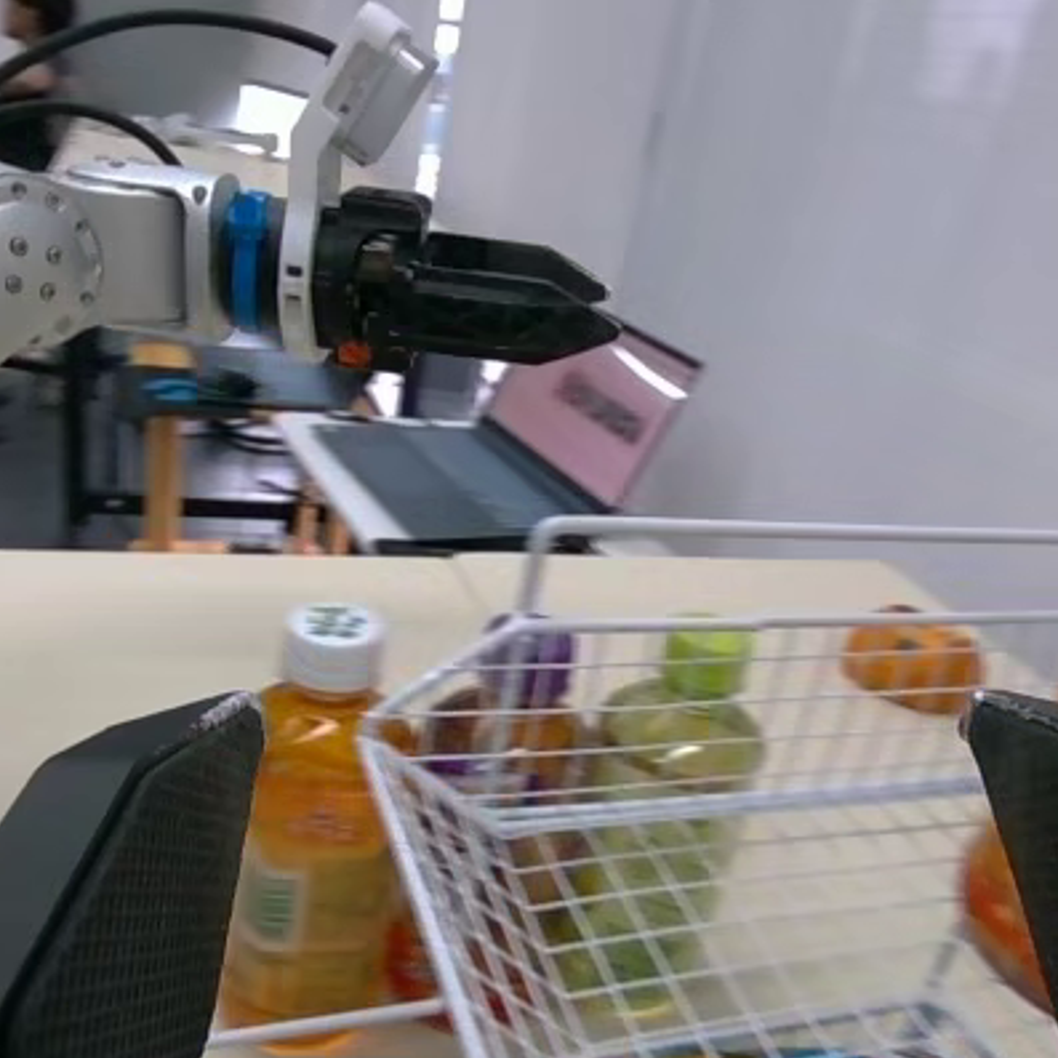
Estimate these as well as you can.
How much jaw opening does the cap located at [334, 643] require? Report lengths in m. Digits only. Answer: 0.029
